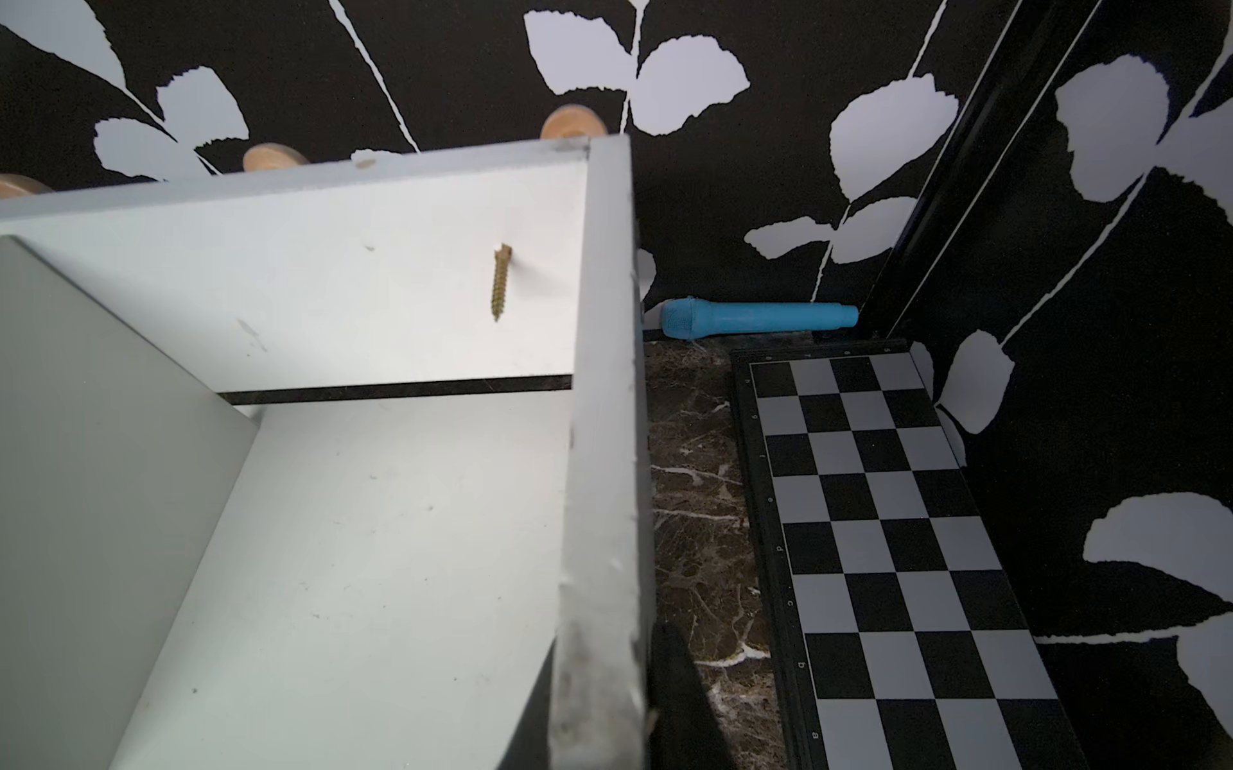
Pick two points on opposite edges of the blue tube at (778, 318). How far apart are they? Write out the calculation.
Real size: about 23.2 cm
Edge pixels: (661, 318), (857, 318)
Size in pixels = 857 - 661 = 196 px
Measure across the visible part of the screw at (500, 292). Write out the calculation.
Real size: about 2.5 cm
Edge pixels: (498, 320), (504, 243)
Size in pixels = sqrt((504 - 498)^2 + (320 - 243)^2) = 77 px
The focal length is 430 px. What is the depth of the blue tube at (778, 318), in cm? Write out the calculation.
Distance = focal length * real size / size in pixels = 430 * 23.2 / 196 = 50.9 cm
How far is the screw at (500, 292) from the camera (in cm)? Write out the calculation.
Distance = focal length * real size / size in pixels = 430 * 2.5 / 77 = 14.0 cm
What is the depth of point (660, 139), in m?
0.36
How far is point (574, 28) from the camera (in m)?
0.30
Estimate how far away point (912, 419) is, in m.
0.40
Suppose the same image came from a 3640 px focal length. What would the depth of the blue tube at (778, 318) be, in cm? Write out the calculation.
Distance = focal length * real size / size in pixels = 3640 * 23.2 / 196 = 430.9 cm
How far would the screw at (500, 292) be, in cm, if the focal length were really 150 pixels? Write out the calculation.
Distance = focal length * real size / size in pixels = 150 * 2.5 / 77 = 4.9 cm
